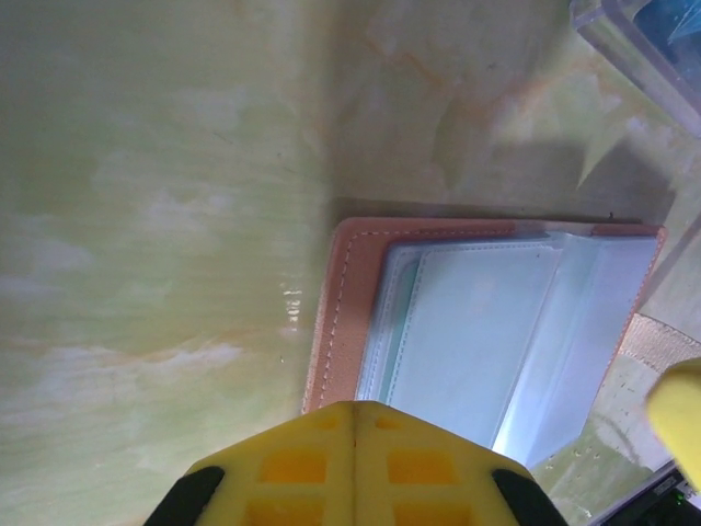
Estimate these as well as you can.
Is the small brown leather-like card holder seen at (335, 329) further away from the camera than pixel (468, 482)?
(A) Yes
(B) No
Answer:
A
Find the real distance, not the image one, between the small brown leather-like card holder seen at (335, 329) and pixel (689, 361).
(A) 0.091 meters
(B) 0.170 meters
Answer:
A
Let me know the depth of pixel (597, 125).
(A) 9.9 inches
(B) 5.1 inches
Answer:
B
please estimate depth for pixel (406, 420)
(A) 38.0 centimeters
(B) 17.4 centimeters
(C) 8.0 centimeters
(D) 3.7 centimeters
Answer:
C
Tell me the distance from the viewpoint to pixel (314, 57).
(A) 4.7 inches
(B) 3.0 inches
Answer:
B
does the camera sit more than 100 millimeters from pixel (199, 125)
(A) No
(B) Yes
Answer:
A
